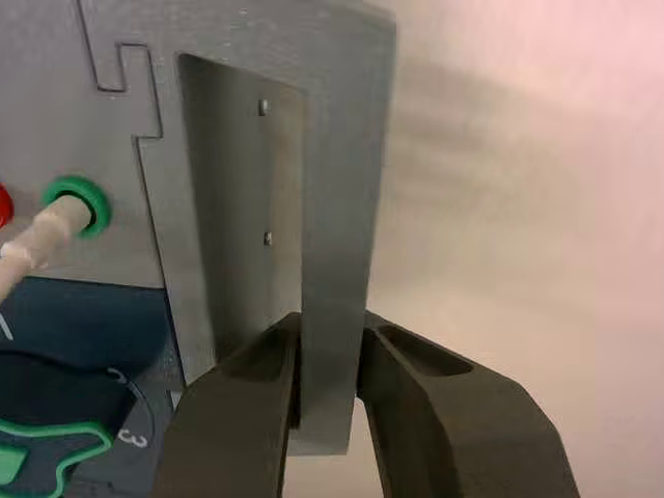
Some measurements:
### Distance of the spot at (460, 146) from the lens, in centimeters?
17.2 centimeters

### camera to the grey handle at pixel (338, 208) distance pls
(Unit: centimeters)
8.7 centimeters

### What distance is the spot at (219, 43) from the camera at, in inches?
2.9 inches

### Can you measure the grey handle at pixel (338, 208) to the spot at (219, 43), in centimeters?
3.7 centimeters

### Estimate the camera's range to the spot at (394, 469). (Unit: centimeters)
10.4 centimeters

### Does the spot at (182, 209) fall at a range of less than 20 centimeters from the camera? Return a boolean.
True

